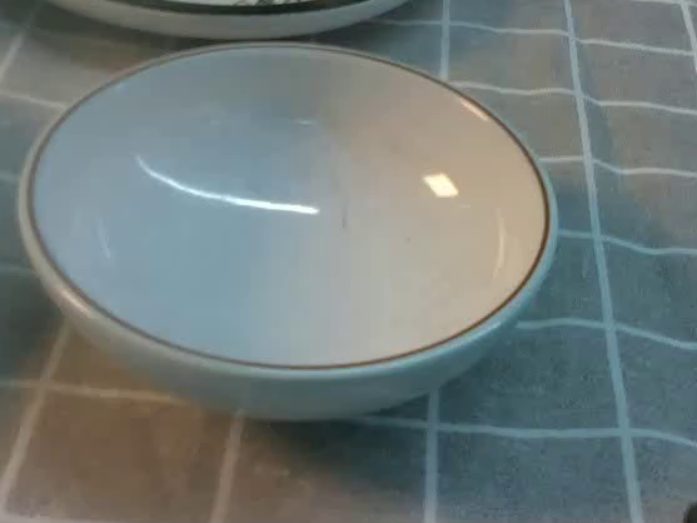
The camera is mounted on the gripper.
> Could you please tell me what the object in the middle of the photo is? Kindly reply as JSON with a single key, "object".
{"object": "bowl"}
> How far do you reckon pixel (x=693, y=409) is from the bowl at (x=287, y=217)? Round it. Spell it out.
twelve centimetres
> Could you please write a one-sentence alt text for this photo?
A shiny white bowl with a thin brown rim sits on a checked cloth, with part of another dish behind it.
> depth of the bowl at (x=287, y=217)
Round it. Spell it out.
thirty-two centimetres
> Say which is nearer to the lens: pixel (x=90, y=218) or pixel (x=493, y=50).
pixel (x=90, y=218)
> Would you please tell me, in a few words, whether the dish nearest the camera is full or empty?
It is empty.
